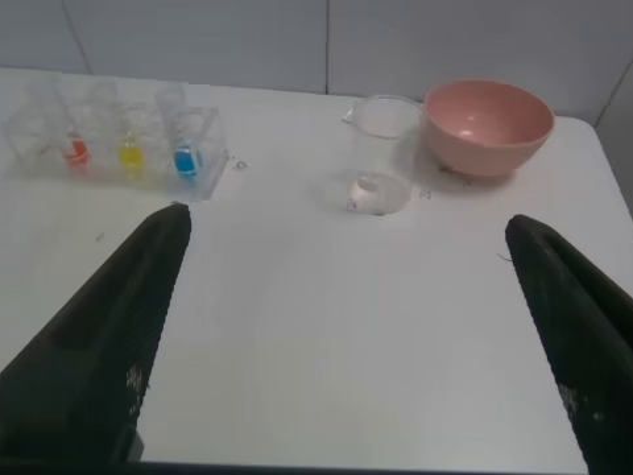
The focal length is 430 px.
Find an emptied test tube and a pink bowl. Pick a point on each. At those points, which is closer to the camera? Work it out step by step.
Emptied test tube: pixel (70, 143), depth ≈ 50.6 cm
Pink bowl: pixel (489, 123), depth ≈ 55.8 cm
Comparison: 50.6 < 55.8
Closer: emptied test tube
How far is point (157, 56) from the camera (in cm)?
66.3
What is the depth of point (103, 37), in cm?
65.5
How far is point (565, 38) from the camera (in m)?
0.54
